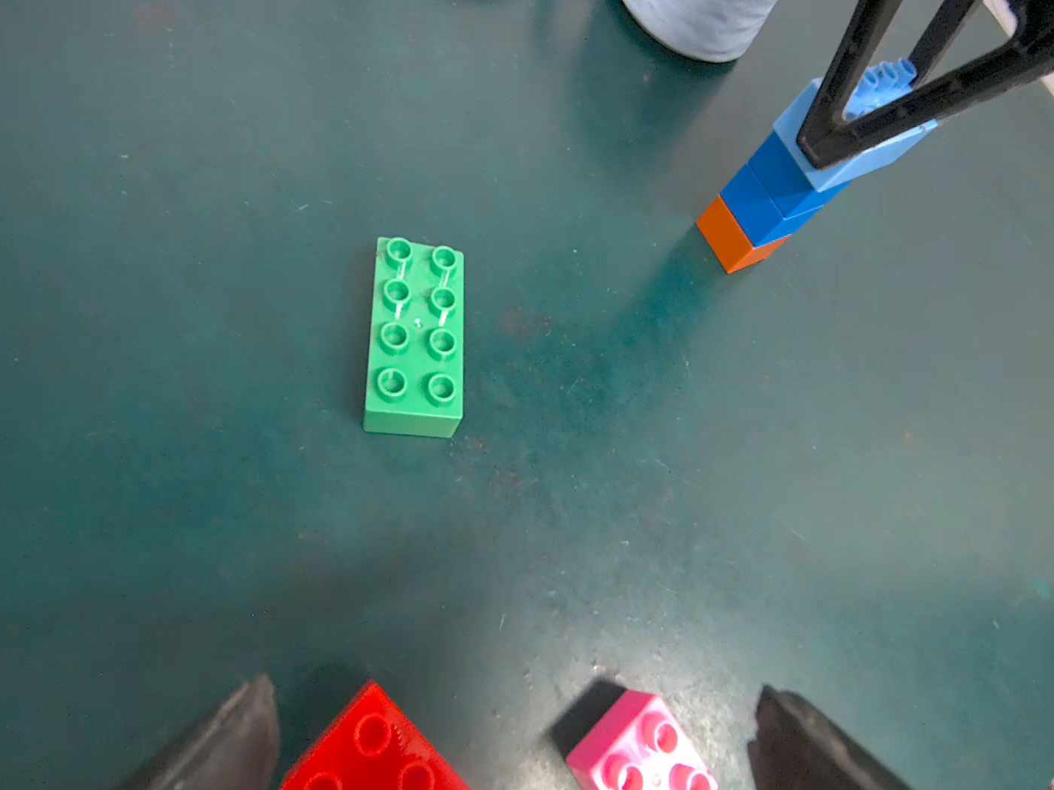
Suppose the green brick at (413, 334) is rotated so it points at the blue block at (770, 203). Does it then point right or left in the camera's view?
Right
Someone meant to say 'the left one' of the green brick at (413, 334) and the blue block at (770, 203), as the camera sees them, but said 'the right one' by mistake. Which did they intend, the blue block at (770, 203) or the green brick at (413, 334)?
The green brick
If this picture were rotated 90 degrees clockwise, which of the green brick at (413, 334) or the blue block at (770, 203) would be further left?
The green brick
